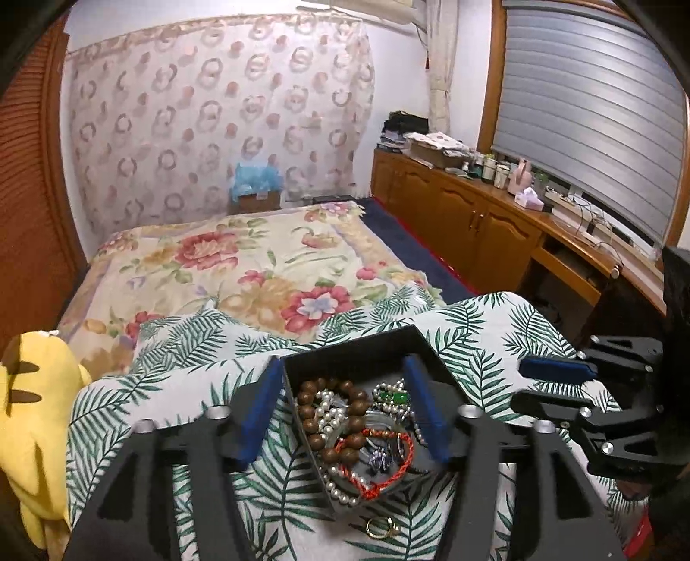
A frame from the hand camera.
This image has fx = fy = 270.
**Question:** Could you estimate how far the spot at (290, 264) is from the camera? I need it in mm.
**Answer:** 900 mm

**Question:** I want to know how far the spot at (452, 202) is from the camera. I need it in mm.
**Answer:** 1435 mm

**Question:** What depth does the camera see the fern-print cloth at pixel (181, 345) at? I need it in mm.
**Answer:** 453 mm

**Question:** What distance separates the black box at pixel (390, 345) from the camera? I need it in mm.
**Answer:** 240 mm

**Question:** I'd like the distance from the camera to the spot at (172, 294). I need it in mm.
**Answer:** 707 mm

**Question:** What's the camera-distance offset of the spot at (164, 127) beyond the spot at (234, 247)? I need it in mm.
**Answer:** 225 mm

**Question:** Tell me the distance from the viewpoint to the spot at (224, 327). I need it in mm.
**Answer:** 510 mm

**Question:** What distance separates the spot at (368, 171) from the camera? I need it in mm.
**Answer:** 2094 mm

